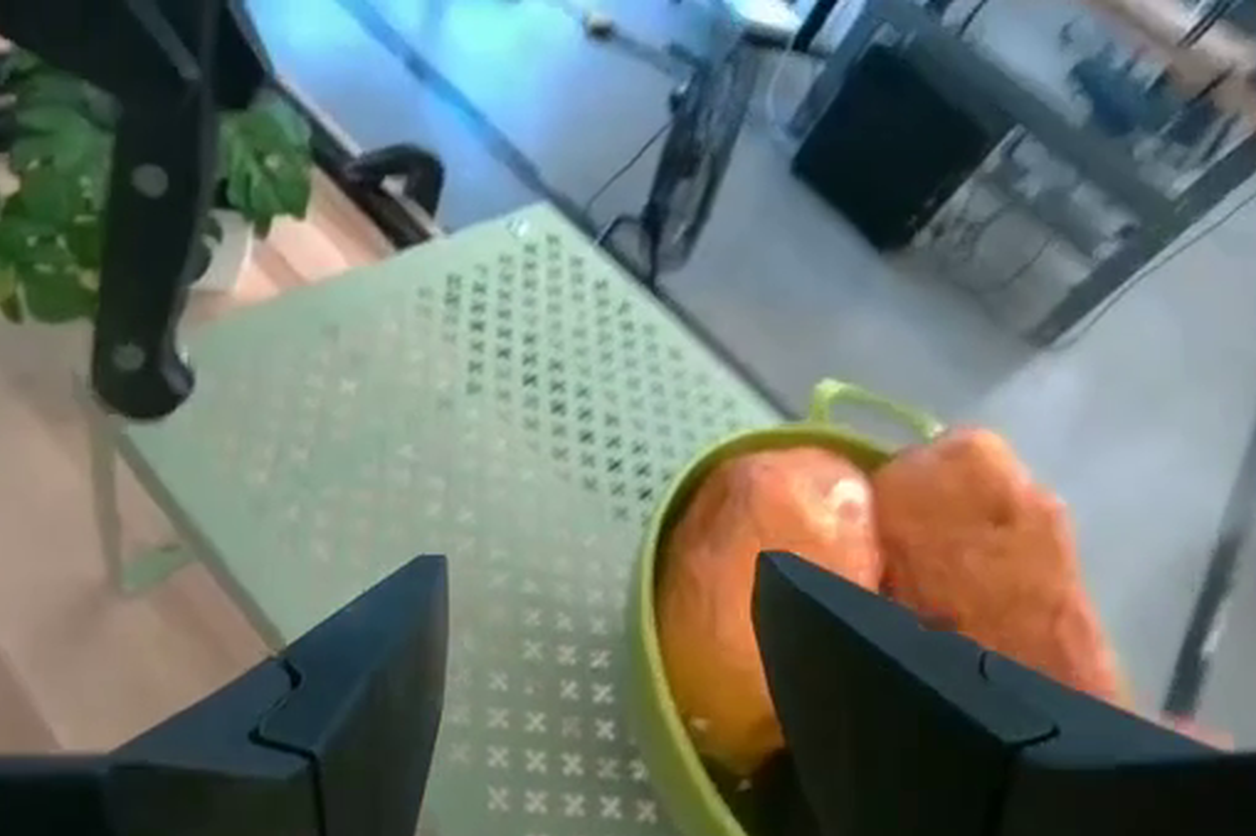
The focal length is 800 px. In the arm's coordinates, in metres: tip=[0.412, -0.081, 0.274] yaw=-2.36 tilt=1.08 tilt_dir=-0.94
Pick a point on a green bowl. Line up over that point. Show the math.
Green bowl: pixel (652, 699)
Spot straight below the gripper: (437, 832)
Gap right in the image ≈ 0.036 m
Gap up in the image ≈ 0.015 m
Image right, in the arm's axes = (cos(yaw), sin(yaw)) = (cos(-2.36), sin(-2.36)) = (-0.710, -0.704)
Image up, in the arm's axes = (-sin(yaw), cos(yaw)) = (0.704, -0.710)
Move = gap right × image right + gap up × image up = 0.036 × (-0.710, -0.704) + 0.015 × (0.704, -0.710) = (-0.015, -0.036) m
New position = tip + move = (0.412, -0.081) + (-0.015, -0.036) = (0.397, -0.117) m
Distance to move = √((-0.015)² + (-0.036)²) = 0.039 m
Lined up already (within 0.02 m)? 0.039 ≥ 0.02, so no
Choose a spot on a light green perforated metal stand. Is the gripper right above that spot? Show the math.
Light green perforated metal stand: pixel (472, 469)
Spot straight below the gripper: (437, 832)
Gap right in the image ≈ 0.002 m
Gap up in the image ≈ 0.120 m
Image right, in the arm's axes = (cos(yaw), sin(yaw)) = (cos(-2.36), sin(-2.36)) = (-0.710, -0.704)
Image up, in the arm's axes = (-sin(yaw), cos(yaw)) = (0.704, -0.710)
Move = gap right × image right + gap up × image up = 0.002 × (-0.710, -0.704) + 0.120 × (0.704, -0.710) = (0.083, -0.087) m
New position = tip + move = (0.412, -0.081) + (0.083, -0.087) = (0.495, -0.168) m
Distance to move = √(0.083² + (-0.087)²) = 0.120 m
Lined up (within 0.02 m)? 0.120 ≥ 0.02, so no
